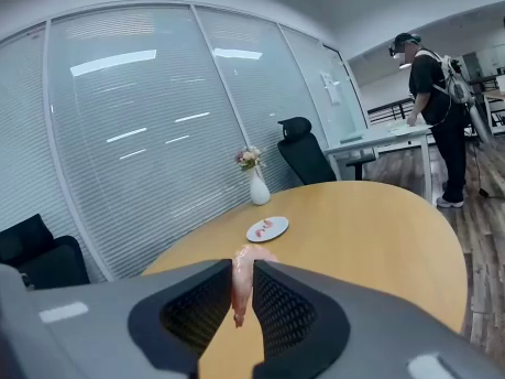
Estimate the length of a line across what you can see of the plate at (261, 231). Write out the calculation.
Physical size ≈ 15.4 cm
Opposite edges: (247, 239), (287, 219)
Apparent size = √((287 - 247)² + (239 - 219)²) = 45 px
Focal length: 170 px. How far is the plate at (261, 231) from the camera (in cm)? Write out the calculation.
Distance from the camera = focal length × physical size / apparent size = 170 × 15.4 / 45 = 58.2 cm
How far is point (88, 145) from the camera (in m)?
0.68
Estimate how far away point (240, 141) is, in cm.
115.5
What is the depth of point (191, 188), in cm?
95.9
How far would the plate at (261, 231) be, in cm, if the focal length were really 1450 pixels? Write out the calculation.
Distance from the camera = focal length × physical size / apparent size = 1450 × 15.4 / 45 = 496.2 cm
